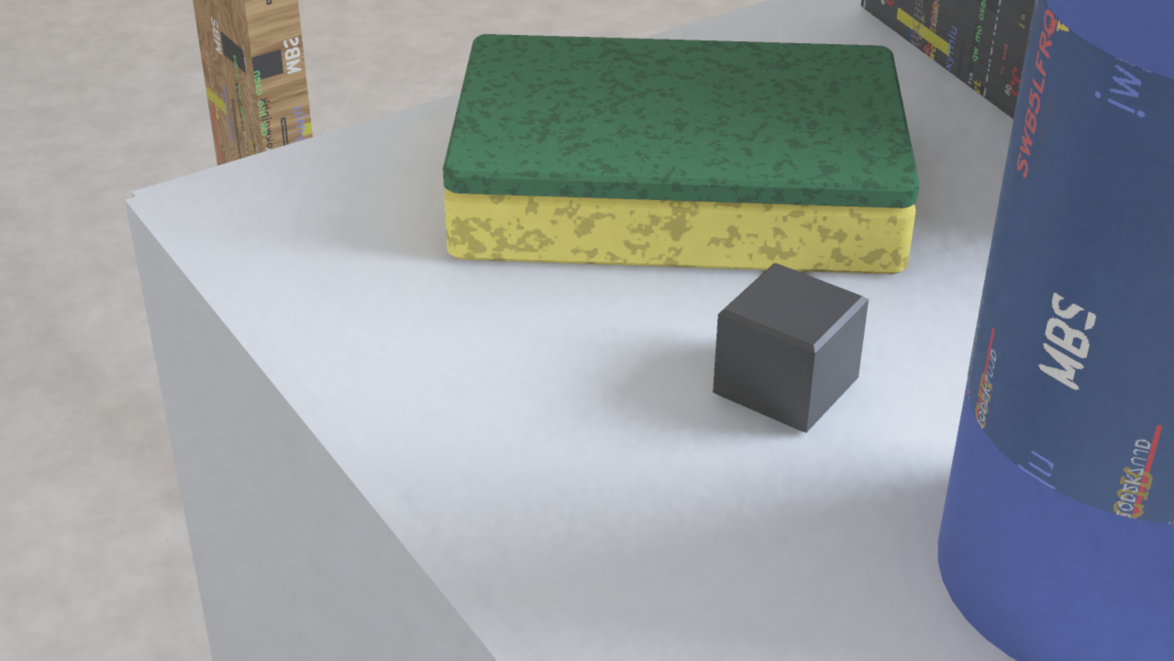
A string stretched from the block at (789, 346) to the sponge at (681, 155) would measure 6.9 cm.
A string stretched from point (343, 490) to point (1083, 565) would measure 14.4 cm.
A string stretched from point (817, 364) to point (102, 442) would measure 202.1 cm.
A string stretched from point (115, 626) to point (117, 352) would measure 54.3 cm.
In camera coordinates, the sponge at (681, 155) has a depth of 38.0 cm.
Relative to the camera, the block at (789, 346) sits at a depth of 32.9 cm.
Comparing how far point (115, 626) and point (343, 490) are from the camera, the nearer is point (343, 490).
